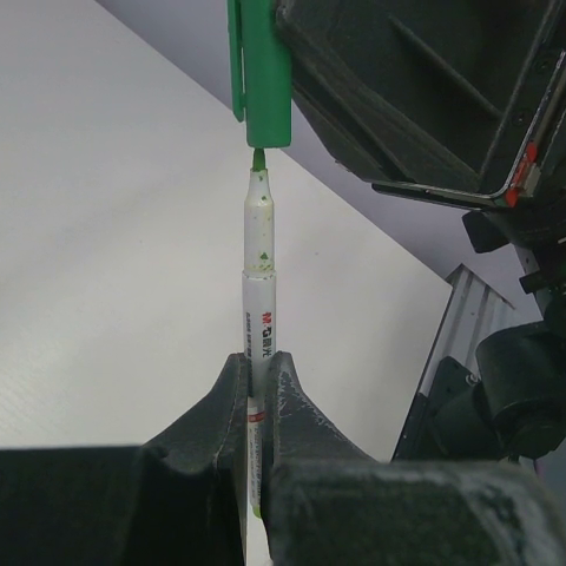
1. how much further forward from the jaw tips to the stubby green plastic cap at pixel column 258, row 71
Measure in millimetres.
27 mm.
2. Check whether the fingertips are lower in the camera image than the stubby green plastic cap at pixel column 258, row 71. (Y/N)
Y.
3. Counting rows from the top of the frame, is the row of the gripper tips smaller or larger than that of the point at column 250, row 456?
Smaller.
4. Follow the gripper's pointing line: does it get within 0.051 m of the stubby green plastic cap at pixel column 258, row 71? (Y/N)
N.
